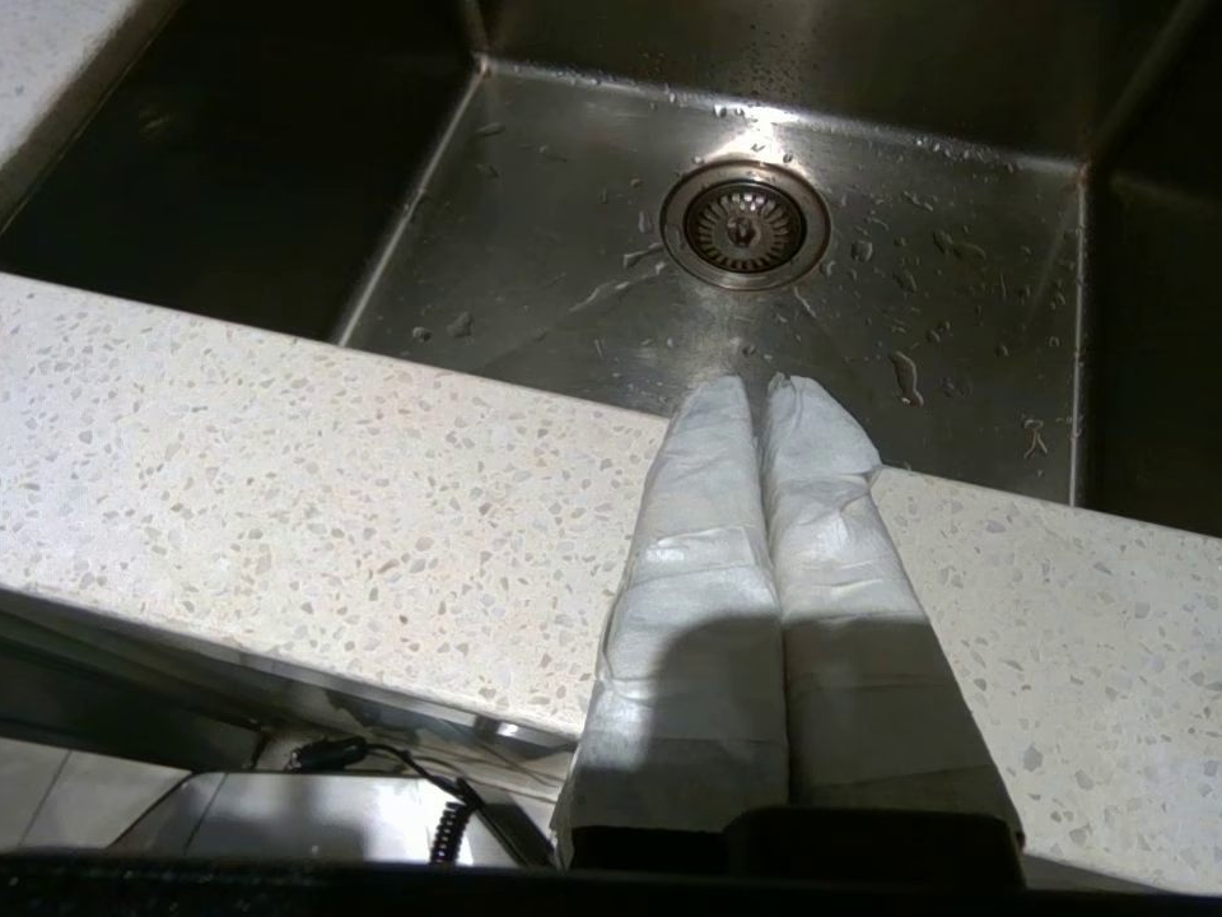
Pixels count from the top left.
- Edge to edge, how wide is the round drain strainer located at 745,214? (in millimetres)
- 115mm
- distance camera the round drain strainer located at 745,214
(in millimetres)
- 580mm
